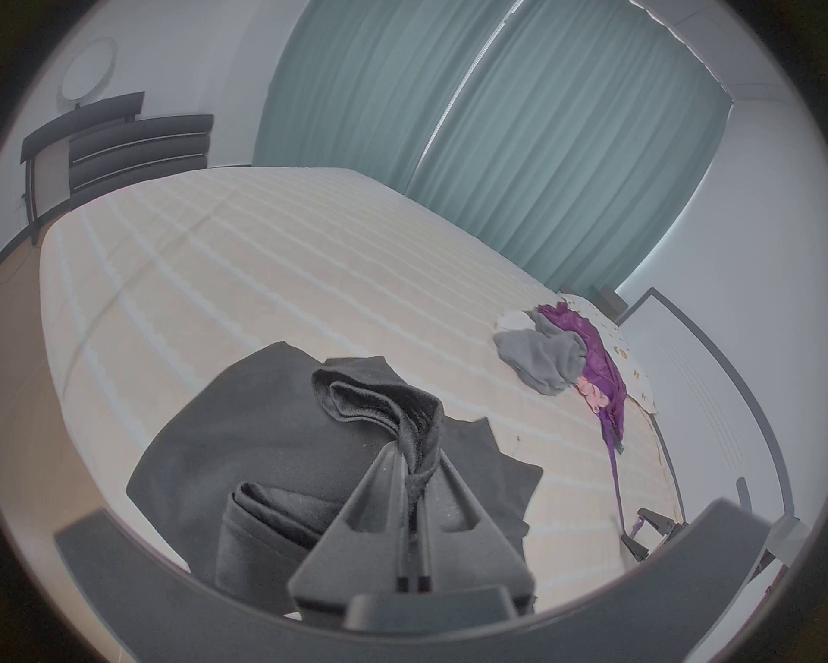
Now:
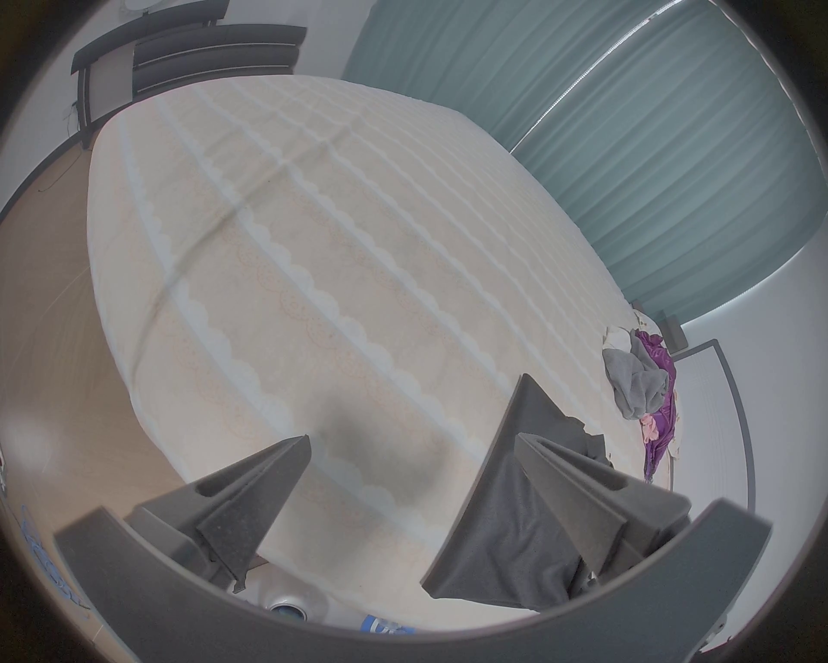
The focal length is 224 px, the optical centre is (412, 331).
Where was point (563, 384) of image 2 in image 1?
[411, 376]
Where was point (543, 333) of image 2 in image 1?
[380, 333]
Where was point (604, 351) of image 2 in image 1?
[495, 336]
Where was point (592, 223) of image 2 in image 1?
[498, 230]
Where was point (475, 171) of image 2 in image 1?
[334, 217]
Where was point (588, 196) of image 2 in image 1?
[484, 208]
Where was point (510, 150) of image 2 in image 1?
[404, 190]
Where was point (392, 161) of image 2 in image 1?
[240, 231]
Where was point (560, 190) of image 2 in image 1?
[457, 211]
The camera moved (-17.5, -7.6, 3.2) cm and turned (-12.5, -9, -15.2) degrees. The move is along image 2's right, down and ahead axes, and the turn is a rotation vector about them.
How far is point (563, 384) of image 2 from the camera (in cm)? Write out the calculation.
In image 1: (411, 376)
Lens distortion: too large to triangulate
Estimated depth ≈ 27.6 cm
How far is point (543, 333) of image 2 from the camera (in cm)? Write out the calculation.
In image 1: (380, 333)
Lens distortion: too large to triangulate
Estimated depth ≈ 29.6 cm
